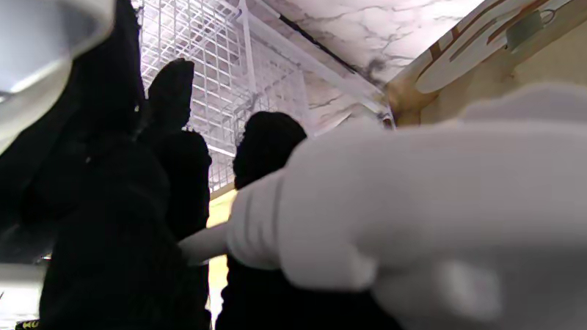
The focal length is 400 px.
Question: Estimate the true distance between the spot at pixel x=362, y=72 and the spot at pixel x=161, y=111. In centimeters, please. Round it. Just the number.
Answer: 36

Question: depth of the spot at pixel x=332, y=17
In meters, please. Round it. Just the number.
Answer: 0.40

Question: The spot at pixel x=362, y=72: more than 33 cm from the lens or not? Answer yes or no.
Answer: Yes

